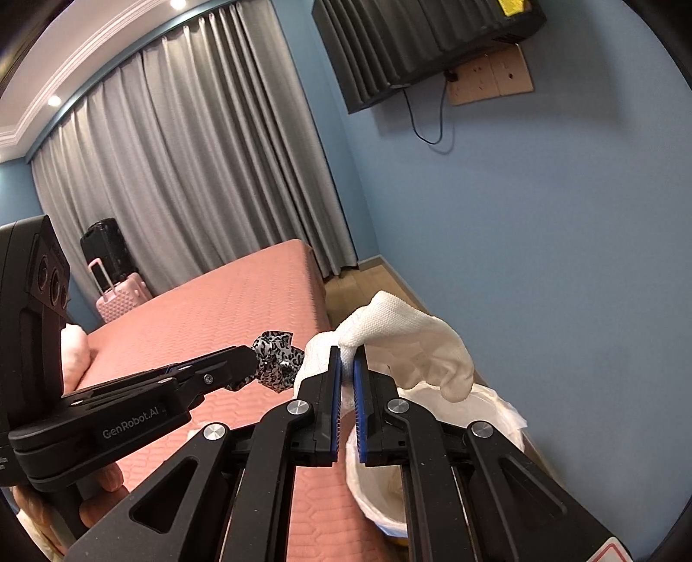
Measure how much further back pixel (432, 277) is relative to pixel (398, 104). [inches] Round it. Don't use digits. Answer: fourteen inches
Depth estimate for pixel (312, 304), please. [inches] Round it. Don't use digits. Answer: thirty inches
Q: distance between pixel (432, 277) and pixel (477, 277)? [inches] Round it. Don't use digits. Answer: fourteen inches
Pixel (252, 292) or pixel (364, 192): which one is farther away from the camera? Answer: pixel (364, 192)
Say the depth of pixel (345, 141). [inches] Round it. Don't use digits. Answer: fifty-eight inches
I want to know how far pixel (364, 192) is from pixel (252, 292). [inches] Round it. Don't use digits. Answer: forty-one inches
Tell me the distance from the camera to pixel (477, 277). [inches] Round it. Don't use digits. Answer: twenty-eight inches
